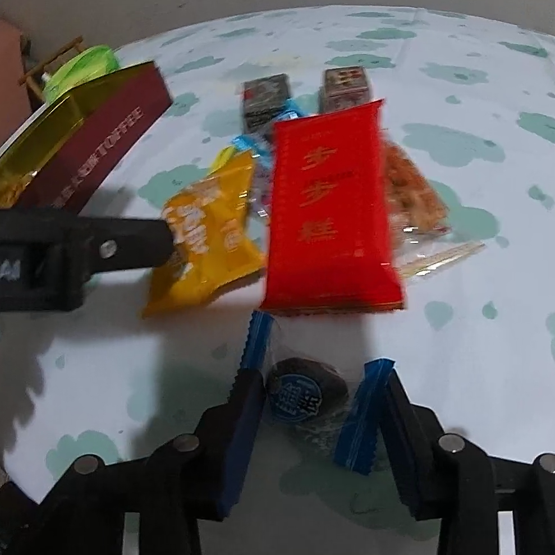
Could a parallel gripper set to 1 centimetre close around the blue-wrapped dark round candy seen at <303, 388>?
no
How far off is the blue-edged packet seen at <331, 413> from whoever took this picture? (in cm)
10.7 centimetres
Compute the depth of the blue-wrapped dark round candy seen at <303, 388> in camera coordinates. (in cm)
10.4 centimetres
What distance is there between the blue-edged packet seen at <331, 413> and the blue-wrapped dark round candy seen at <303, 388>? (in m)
0.013 metres
